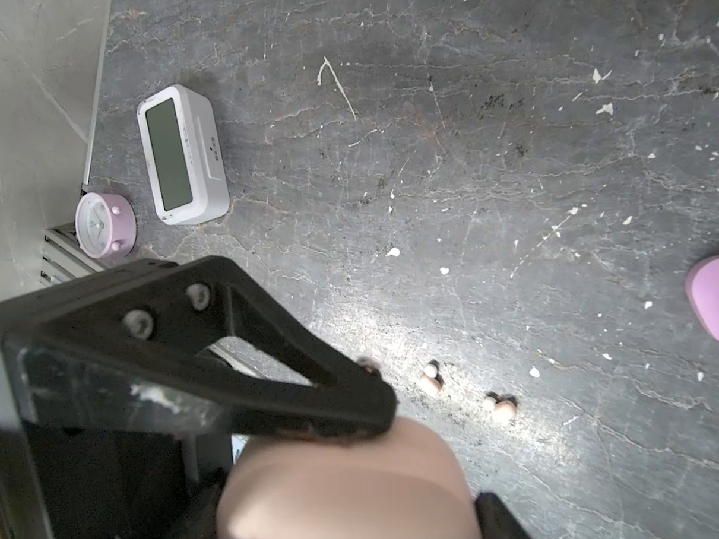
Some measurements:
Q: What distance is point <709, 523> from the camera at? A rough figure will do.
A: 31 centimetres
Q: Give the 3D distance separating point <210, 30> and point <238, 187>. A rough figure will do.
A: 17 centimetres
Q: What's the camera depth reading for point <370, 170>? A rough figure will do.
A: 40 centimetres
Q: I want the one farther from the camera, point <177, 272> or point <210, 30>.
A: point <210, 30>
